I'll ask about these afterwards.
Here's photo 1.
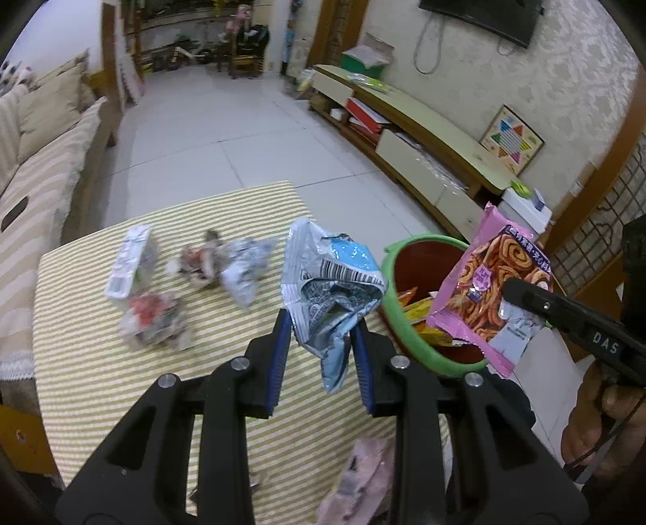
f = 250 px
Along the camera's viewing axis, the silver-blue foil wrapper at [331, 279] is 11 centimetres out.
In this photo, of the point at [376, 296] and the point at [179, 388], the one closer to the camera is the point at [179, 388].
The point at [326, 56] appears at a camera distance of 179 centimetres.
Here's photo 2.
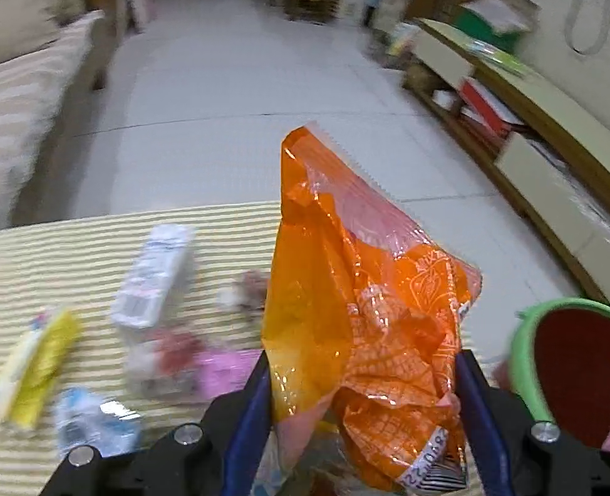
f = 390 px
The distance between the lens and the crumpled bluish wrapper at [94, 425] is 22 centimetres.
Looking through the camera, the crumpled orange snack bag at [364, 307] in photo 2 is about 10 centimetres away.
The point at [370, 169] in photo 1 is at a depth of 138 centimetres.
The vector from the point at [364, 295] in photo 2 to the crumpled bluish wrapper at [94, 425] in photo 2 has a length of 24 centimetres.
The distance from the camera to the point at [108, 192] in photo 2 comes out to 109 centimetres.
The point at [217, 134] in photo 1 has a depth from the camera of 136 centimetres.
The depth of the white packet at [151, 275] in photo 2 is 30 centimetres.
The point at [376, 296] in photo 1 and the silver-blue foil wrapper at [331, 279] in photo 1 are 2 centimetres apart.
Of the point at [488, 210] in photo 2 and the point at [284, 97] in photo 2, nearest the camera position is the point at [488, 210] in photo 2.
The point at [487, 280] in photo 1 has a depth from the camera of 14 centimetres.
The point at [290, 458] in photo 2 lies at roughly 9 centimetres from the camera.
